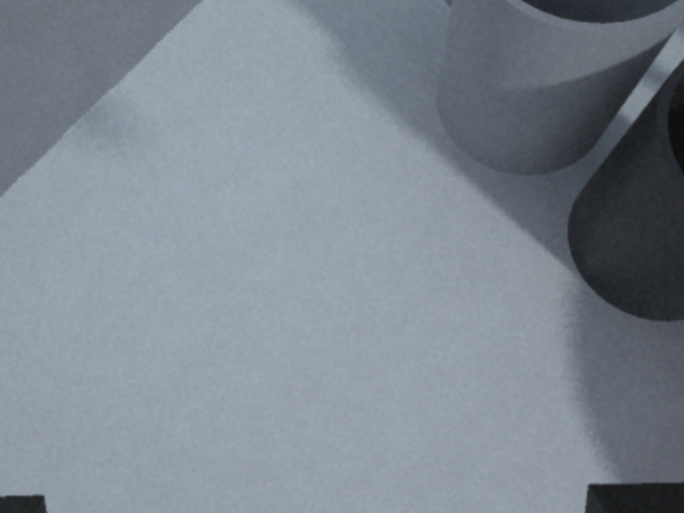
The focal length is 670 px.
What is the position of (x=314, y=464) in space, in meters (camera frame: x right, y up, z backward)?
(-0.010, -0.077, -0.248)

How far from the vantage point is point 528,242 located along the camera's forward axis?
27.0 centimetres

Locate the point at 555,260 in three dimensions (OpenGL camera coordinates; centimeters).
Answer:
(8.5, -0.1, -26.8)

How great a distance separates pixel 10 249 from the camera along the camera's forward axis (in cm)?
27.9

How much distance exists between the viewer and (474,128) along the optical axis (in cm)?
26.1

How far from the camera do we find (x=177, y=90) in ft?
0.979

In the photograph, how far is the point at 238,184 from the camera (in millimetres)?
283

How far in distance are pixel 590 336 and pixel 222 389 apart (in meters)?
0.143

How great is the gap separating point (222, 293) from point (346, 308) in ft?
0.167

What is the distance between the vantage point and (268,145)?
0.288 meters

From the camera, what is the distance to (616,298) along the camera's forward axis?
254mm

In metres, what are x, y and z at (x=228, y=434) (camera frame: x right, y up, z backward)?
(-0.043, -0.067, -0.253)

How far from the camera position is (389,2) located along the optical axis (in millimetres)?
307

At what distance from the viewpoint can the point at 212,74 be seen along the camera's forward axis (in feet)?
0.984
